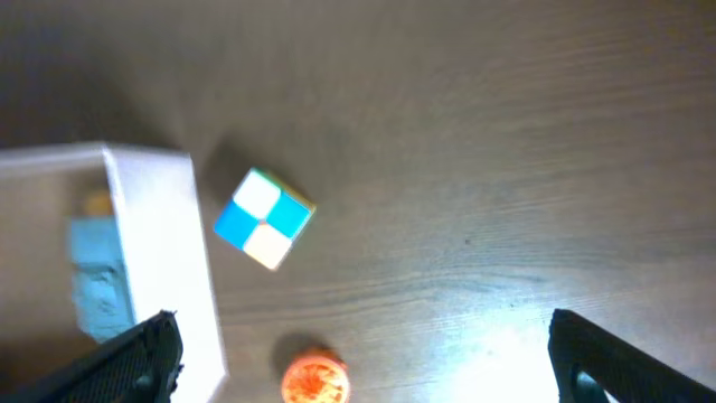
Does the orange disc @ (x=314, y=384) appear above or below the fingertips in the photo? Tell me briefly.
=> In the photo, the orange disc @ (x=314, y=384) is below the fingertips.
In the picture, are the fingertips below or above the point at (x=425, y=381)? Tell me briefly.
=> In the picture, the fingertips are above the point at (x=425, y=381).
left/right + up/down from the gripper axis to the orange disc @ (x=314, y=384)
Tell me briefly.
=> You'd move 3.2 cm to the left and 17.9 cm down.
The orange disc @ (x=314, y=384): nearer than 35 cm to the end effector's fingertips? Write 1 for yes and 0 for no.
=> 1
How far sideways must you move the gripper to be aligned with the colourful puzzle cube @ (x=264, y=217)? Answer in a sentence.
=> The left-right offset of the colourful puzzle cube @ (x=264, y=217) with respect to the end effector is 6.3 cm to the left.
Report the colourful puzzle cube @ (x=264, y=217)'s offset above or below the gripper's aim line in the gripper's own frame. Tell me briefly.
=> Go 4.4 cm down.
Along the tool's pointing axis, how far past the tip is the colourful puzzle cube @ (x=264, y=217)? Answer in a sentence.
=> Moving straight along its axis, the tool tip reaches the level of the colourful puzzle cube @ (x=264, y=217) after 15.1 cm.
